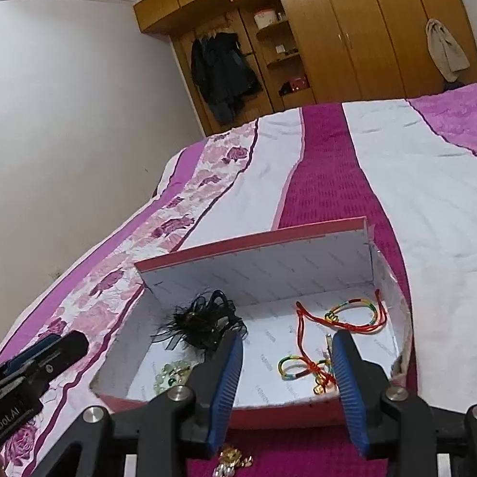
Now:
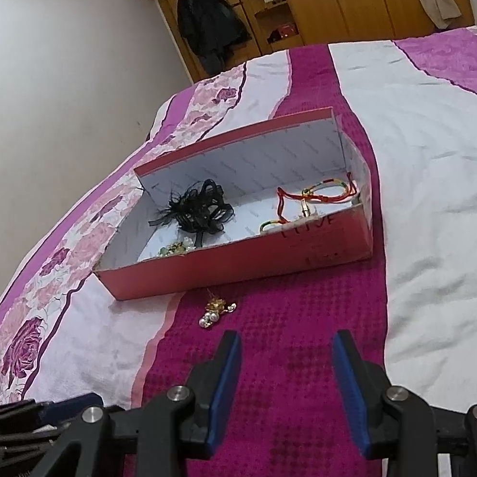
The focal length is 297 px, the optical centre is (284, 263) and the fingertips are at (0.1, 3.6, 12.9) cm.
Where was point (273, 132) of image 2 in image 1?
[293, 241]
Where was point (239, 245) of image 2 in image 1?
[258, 411]
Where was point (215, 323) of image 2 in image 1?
out of view
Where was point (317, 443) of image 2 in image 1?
out of view
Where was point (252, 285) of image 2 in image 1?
[270, 439]
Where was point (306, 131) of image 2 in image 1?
[333, 242]
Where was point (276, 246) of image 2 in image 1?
[300, 413]
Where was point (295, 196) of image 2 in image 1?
[317, 318]
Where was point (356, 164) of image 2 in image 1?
[388, 289]
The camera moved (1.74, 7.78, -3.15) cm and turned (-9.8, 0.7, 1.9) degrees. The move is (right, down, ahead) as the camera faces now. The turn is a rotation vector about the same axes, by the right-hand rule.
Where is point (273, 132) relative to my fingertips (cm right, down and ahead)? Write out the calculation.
Match in image 1: (293, 241)
Lens distortion: too large to triangulate
Depth by eye: about 31.1 cm
Right of the camera: about -1.3 cm
Down from the camera: about -14.8 cm
Offset = (right, down, depth) - fingertips = (-1.3, -14.8, 31.1) - (0.1, 3.6, 12.9) = (-1.4, -18.4, 18.2) cm
Is that point where the fingertips would close? no
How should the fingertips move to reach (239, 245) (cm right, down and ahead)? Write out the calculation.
Match in image 1: (258, 411)
Lens distortion: too large to triangulate
Depth by eye: about 21.8 cm
Right of the camera = (x - centre x) * depth / focal length = (239 - 284) * 21.8 / 297 = -3.3 cm
Down from the camera = (y - centre y) * depth / focal length = (245 - 263) * 21.8 / 297 = -1.3 cm
Offset = (right, down, depth) - fingertips = (-3.3, -1.3, 21.8) - (0.1, 3.6, 12.9) = (-3.4, -4.9, 8.9) cm
Is that point where the fingertips would close? no
